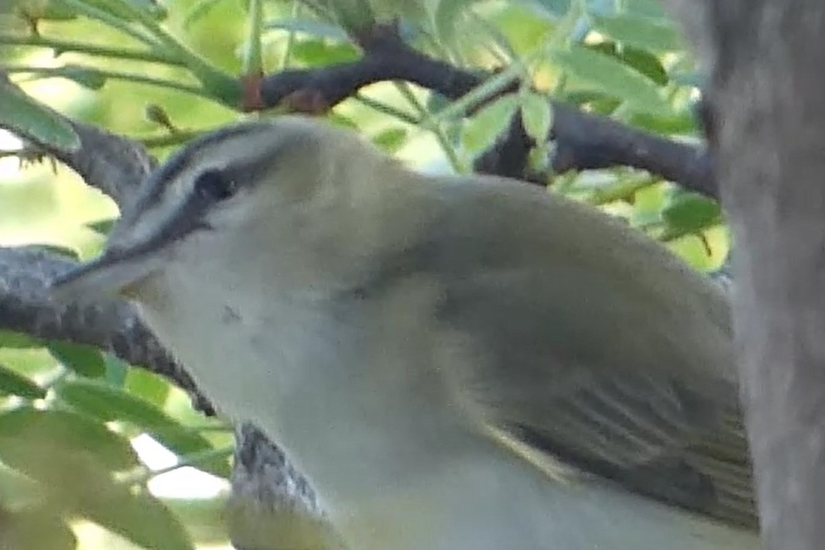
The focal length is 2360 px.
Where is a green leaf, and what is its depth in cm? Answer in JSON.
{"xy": [137, 416], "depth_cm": 32.0}
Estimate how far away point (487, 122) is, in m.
0.308
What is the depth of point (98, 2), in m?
0.310
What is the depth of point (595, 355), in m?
0.313
